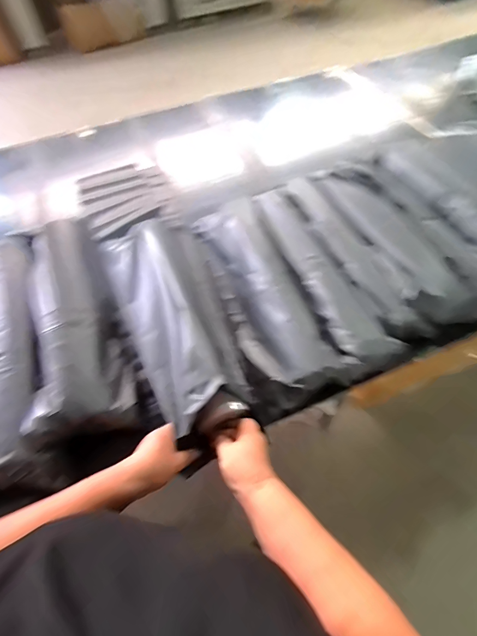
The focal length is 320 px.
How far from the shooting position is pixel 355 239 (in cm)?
69.9

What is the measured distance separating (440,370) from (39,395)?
126.7 cm

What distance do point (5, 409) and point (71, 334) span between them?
150 mm

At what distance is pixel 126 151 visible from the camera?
4.252ft

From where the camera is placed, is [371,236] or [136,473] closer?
[136,473]

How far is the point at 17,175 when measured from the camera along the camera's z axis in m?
1.174

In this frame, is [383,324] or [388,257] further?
[388,257]

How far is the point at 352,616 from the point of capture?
0.957 ft

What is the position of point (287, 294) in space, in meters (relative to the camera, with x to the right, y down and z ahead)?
(0.097, -0.046, 0.631)

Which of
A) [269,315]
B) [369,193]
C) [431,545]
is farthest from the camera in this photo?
[431,545]

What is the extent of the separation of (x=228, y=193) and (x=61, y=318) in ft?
1.796

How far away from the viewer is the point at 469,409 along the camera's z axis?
1759mm

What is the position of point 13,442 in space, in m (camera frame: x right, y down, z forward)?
(-0.334, 0.185, 0.477)

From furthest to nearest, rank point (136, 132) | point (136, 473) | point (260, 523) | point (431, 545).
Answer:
1. point (431, 545)
2. point (136, 132)
3. point (136, 473)
4. point (260, 523)

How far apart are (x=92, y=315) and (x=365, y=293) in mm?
525

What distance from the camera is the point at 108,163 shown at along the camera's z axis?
1280mm

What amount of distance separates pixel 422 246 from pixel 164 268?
53.2cm

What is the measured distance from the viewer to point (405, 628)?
27.6 centimetres

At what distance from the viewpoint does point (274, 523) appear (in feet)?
1.212

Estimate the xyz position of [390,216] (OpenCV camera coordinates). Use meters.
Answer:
(0.338, -0.227, 0.715)

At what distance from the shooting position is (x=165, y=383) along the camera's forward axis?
21.08 inches

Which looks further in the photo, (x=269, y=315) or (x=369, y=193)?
(x=369, y=193)

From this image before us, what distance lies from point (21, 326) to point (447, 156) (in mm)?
1171
